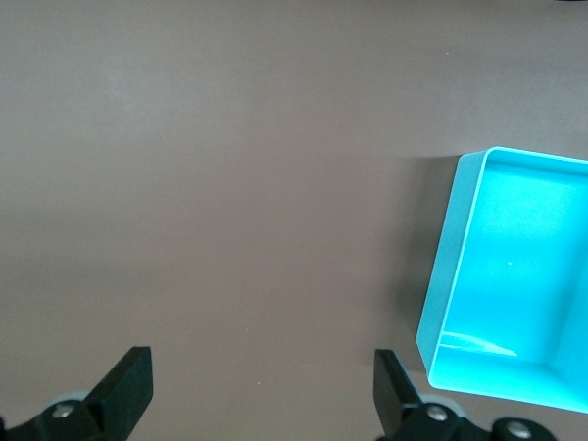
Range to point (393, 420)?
119 millimetres, roughly.
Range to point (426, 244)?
571 millimetres, roughly.
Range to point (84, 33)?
532 millimetres, roughly.
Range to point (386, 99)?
536 millimetres, roughly.
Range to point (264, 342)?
609 millimetres, roughly.
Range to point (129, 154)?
562 millimetres, roughly.
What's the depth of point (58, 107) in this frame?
Looks like 552 millimetres.
